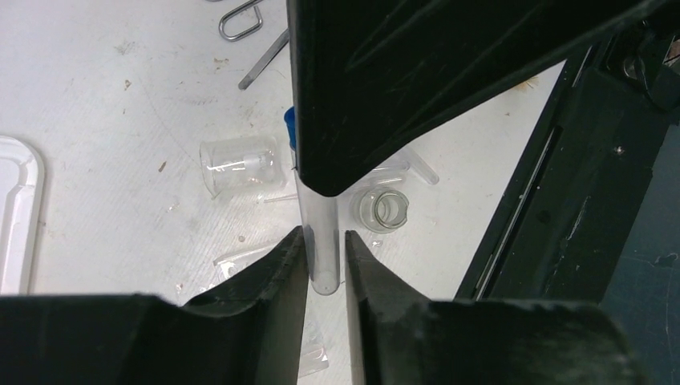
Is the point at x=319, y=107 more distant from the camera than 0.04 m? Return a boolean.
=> true
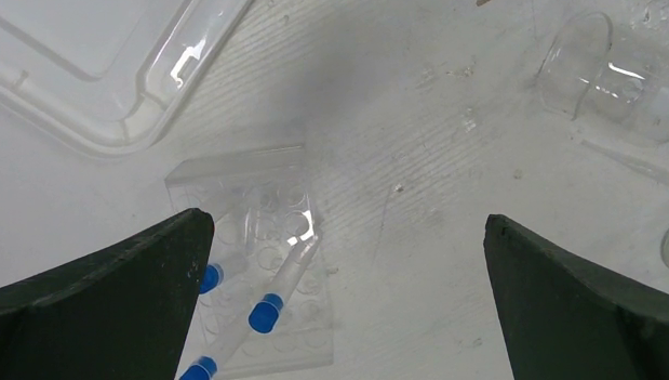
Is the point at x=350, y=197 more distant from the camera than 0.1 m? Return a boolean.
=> true
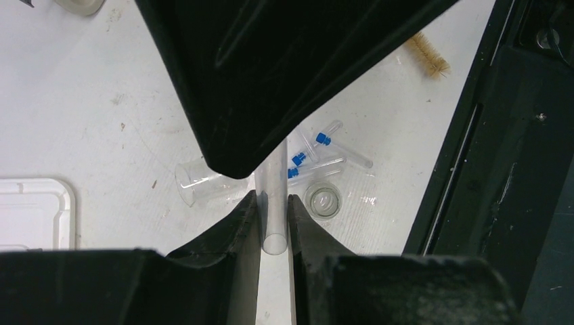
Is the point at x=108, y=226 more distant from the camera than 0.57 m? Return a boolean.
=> false
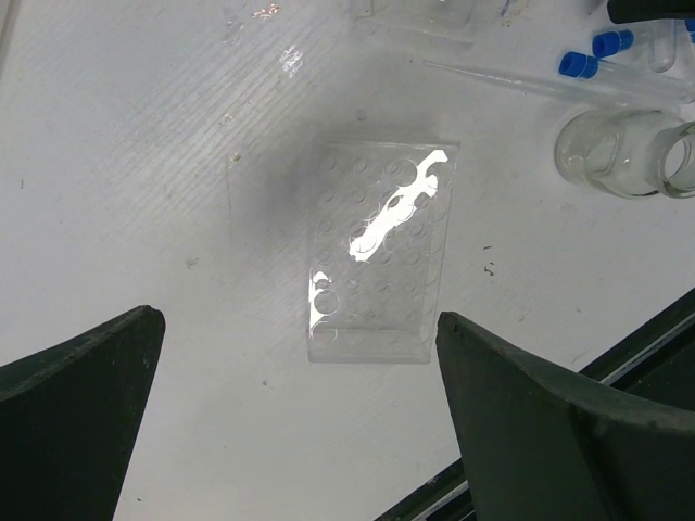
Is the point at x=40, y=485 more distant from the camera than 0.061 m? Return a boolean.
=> true
